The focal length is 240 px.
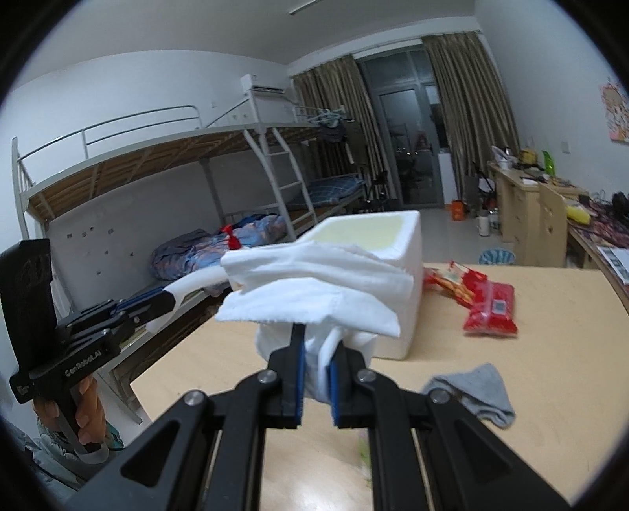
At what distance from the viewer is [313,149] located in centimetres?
384.0

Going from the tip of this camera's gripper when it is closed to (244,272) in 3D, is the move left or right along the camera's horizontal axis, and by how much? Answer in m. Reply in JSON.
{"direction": "left", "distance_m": 0.040}

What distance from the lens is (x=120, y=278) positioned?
1.699 meters

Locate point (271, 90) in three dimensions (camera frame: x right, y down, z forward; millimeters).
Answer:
(-681, -2737, 2950)

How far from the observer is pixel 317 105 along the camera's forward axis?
339.1 centimetres

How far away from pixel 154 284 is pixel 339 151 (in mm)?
3299

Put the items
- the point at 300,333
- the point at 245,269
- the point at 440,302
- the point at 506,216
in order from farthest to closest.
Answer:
the point at 506,216, the point at 440,302, the point at 245,269, the point at 300,333

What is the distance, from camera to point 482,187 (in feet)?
7.310

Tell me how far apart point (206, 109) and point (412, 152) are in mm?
2990

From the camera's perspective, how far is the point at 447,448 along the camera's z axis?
42mm

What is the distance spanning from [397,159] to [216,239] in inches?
120.53

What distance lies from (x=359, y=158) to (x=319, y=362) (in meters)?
3.612

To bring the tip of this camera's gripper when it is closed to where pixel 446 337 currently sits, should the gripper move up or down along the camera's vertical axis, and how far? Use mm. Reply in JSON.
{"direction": "down", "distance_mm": 68}

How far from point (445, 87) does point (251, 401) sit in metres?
3.864

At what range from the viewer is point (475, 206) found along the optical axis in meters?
2.499

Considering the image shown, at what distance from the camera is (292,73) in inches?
128.62

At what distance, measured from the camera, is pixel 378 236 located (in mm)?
404

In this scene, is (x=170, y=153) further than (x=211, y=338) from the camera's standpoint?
Yes

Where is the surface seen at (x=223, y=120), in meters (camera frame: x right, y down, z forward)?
(-1.159, -1.875, 2.491)

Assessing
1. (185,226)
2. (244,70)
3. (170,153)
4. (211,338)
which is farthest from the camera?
(244,70)

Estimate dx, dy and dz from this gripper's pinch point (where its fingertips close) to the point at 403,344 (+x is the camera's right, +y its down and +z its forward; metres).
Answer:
(0.116, 0.065, 0.163)

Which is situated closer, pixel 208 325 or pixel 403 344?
pixel 403 344

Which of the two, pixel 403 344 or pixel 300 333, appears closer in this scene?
pixel 300 333

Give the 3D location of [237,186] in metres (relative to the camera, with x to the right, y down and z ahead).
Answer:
(-0.967, -1.017, 2.788)

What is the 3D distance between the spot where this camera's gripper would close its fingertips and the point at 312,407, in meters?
0.201

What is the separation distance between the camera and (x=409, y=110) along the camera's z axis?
288.6cm

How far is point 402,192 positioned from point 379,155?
698 millimetres
